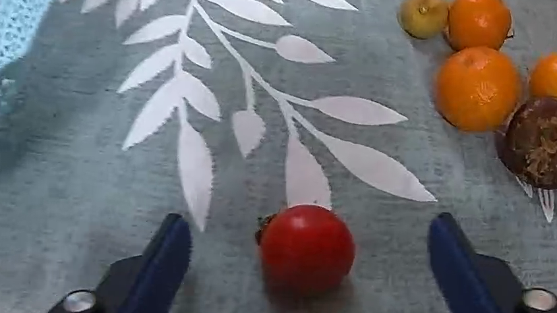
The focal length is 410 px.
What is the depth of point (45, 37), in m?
0.186
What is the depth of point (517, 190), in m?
0.160
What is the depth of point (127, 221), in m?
0.132
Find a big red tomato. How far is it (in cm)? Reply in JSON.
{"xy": [304, 248], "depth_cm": 11.3}
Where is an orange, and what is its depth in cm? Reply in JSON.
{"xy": [476, 84], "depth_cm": 15.9}
